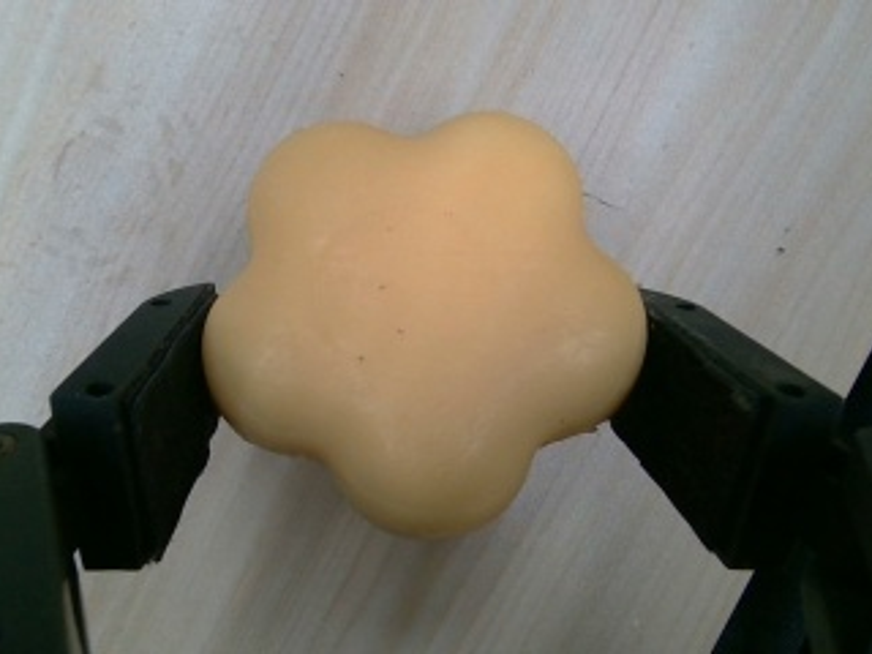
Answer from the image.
Is the flower-shaped peach-coloured soap bar's width under 1 in?
Answer:
No.
Let me know the depth of the flower-shaped peach-coloured soap bar. Answer in inches.
Answer:
The distance from the camera to the flower-shaped peach-coloured soap bar is 3.0 in.
